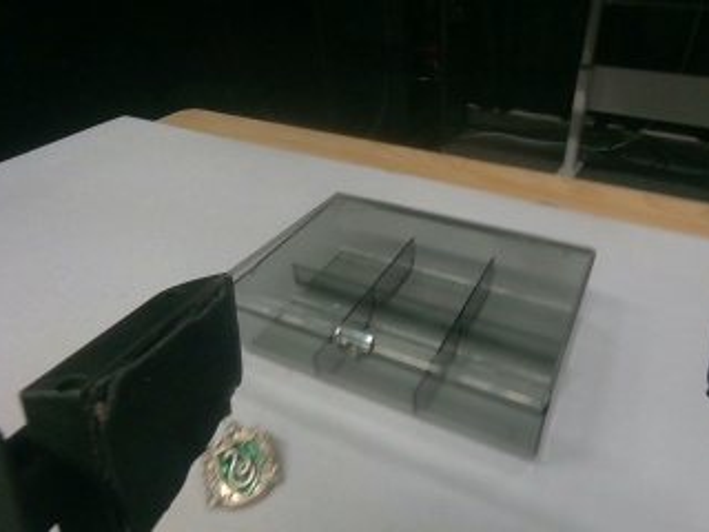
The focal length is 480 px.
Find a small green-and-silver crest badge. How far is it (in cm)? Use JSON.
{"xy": [240, 464], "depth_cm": 22.4}
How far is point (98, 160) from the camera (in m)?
0.515
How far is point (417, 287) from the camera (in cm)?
33.5
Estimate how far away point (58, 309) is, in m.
0.325
